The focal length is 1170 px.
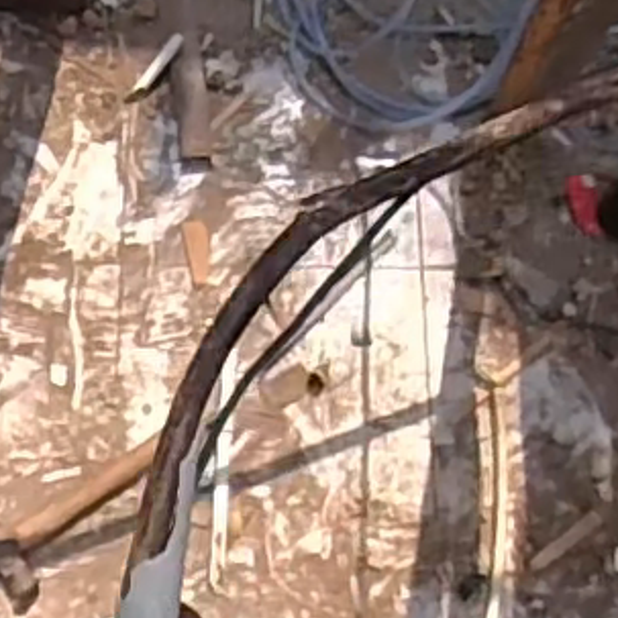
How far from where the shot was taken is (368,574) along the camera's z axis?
1380 millimetres

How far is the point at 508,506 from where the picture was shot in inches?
56.13

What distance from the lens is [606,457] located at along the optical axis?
1.456 meters

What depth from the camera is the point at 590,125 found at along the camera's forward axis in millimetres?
1604

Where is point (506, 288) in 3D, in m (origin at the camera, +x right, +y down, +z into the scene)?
(0.249, -0.025, 1.514)

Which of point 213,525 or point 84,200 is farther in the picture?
point 84,200

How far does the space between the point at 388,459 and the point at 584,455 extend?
238mm

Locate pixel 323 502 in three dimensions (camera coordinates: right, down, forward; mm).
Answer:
(16, 232, 1406)

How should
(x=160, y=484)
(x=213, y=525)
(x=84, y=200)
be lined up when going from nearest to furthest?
(x=160, y=484) → (x=213, y=525) → (x=84, y=200)

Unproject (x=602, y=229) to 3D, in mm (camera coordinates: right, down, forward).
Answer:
(372, -101, 1536)

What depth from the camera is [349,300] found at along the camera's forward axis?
1500 millimetres

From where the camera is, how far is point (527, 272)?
1.520 meters

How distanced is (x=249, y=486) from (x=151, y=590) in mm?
1122

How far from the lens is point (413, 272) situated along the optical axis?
1511 mm

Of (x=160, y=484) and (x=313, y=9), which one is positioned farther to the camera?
(x=313, y=9)

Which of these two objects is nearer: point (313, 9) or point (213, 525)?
point (213, 525)

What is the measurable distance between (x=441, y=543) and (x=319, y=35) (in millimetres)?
694

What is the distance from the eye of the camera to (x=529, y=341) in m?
1.489

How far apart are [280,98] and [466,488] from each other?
1.856 ft

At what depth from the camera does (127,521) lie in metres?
1.376

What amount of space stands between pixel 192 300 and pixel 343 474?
28.9cm

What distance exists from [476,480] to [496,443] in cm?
5.2

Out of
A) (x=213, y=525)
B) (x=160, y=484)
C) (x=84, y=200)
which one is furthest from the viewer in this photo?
(x=84, y=200)
